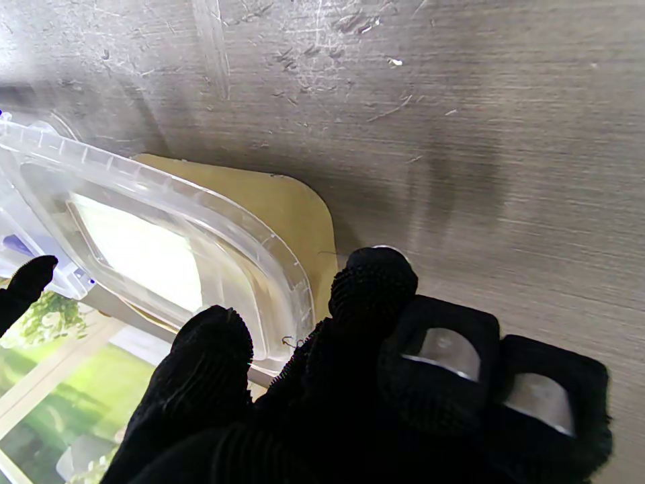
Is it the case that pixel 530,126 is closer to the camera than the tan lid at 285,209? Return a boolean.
True
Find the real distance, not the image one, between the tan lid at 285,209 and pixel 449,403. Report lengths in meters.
0.105 m.
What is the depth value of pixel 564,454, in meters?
0.075 m.
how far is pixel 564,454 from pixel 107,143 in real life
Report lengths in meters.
0.267 m.
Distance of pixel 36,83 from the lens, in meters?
0.223 m.
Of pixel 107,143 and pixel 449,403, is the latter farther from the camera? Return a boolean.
False
